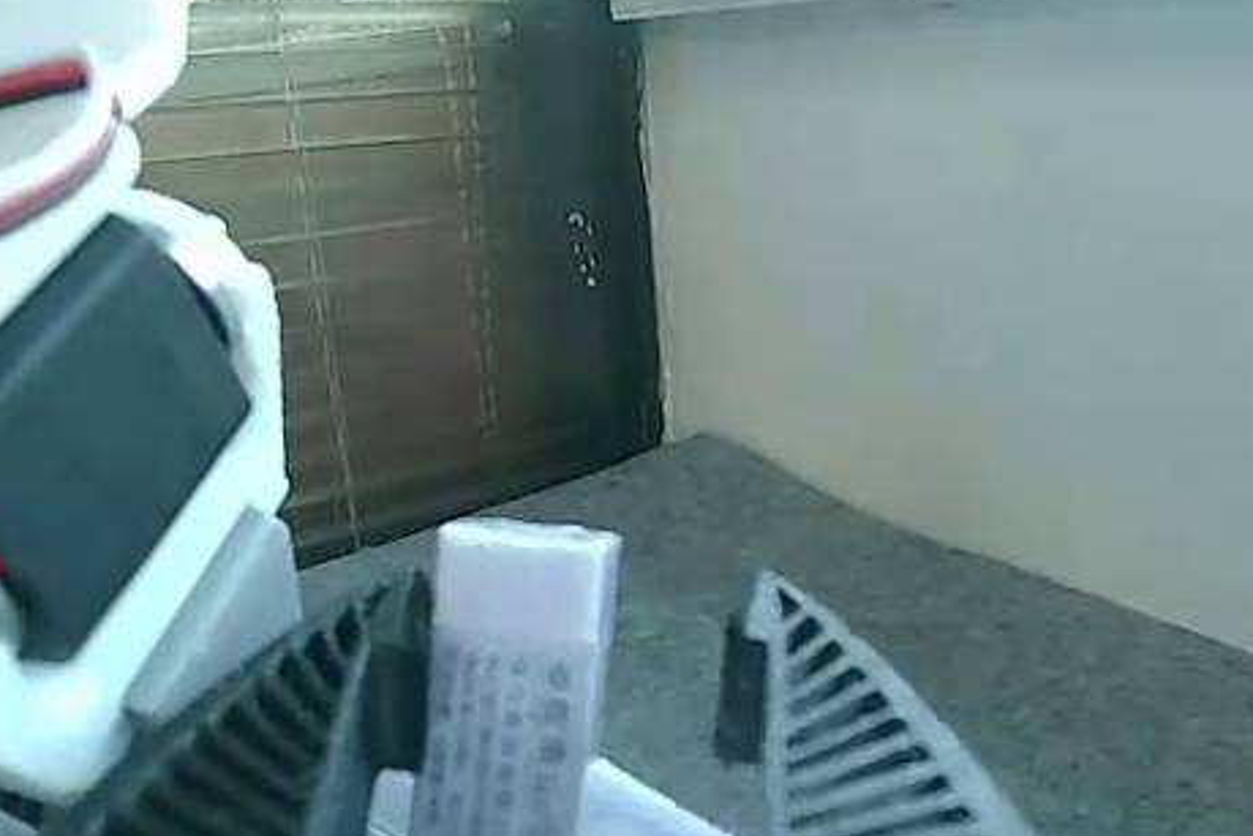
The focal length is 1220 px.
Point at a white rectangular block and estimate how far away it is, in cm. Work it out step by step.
Position in the image: (497, 810)
Edge pixels: (421, 769), (581, 787)
Span in the image = sqrt((581 - 421)^2 + (787 - 769)^2) = 161 px
Real span: about 1.5 cm
Distance = focal length * real span / span in the image = 1220 * 1.5 / 161 = 11.4 cm
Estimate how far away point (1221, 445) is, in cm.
43.4
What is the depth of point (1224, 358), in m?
0.426
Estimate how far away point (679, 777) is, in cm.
40.1
